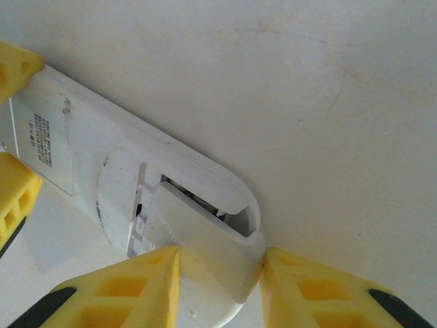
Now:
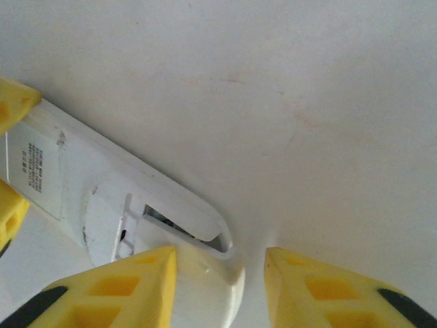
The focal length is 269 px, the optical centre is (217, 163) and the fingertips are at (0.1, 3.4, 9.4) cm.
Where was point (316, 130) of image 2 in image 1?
[367, 87]
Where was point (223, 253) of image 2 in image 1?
[246, 237]
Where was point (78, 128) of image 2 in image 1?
[85, 95]
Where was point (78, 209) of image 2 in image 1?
[91, 183]
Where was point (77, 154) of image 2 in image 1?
[85, 122]
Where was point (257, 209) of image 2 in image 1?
[290, 184]
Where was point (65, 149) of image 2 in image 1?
[72, 118]
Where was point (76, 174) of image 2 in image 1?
[85, 146]
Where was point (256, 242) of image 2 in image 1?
[286, 223]
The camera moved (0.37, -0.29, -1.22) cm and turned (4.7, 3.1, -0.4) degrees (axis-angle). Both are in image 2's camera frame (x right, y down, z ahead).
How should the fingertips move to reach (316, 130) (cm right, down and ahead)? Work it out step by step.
Same point in image 1: (367, 87)
Lens distortion: small
With the camera's turn undone = (367, 87) rotated by (-4.7, -3.1, 0.4) degrees = (346, 113)
Shift in x = 346 - 316 = 30 px
Pixels from centre = 346 - 217 = 129 px
Depth = (focal length · move right - pixels from centre · move ahead) / shift = (269 · 0.37 - 129 · (-1.22)) / 30 = (99.53 - (-157.38)) / 30 = 256.91 / 30 = 8.6 cm
Right of the camera = (x - centre x) · depth / focal length = (316 - 217) · 8.6 / 269 = 3.2 cm
Down from the camera = (y - centre y) · depth / focal length = (130 - 163) · 8.6 / 269 = -1.1 cm
From the fingertips = (right, down, depth) - fingertips = (3.2, -1.1, 8.6) - (0.1, 3.4, 9.4) = (3.1, -4.5, -0.8) cm
If I closed now, would that point be between the fingertips? no
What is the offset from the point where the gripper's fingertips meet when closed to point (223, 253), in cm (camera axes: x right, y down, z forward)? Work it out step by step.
Same point in image 1: (246, 237)
Lens distortion: small
With the camera's turn undone = (246, 237) rotated by (-4.7, -3.1, 0.4) degrees = (231, 261)
Shift in x = 231 - 223 = 8 px, too small to triangulate
Depth ≈ 10.1 cm
Right of the camera = (x - centre x) · depth / focal length = (223 - 217) · 10.1 / 269 = 0.2 cm
Down from the camera = (y - centre y) · depth / focal length = (253 - 163) · 10.1 / 269 = 3.4 cm
From the fingertips = (right, down, depth) - fingertips = (0.2, 3.4, 10.1) - (0.1, 3.4, 9.4) = (0.1, 0.0, 0.7) cm
If I closed now, would that point be between the fingertips? maybe
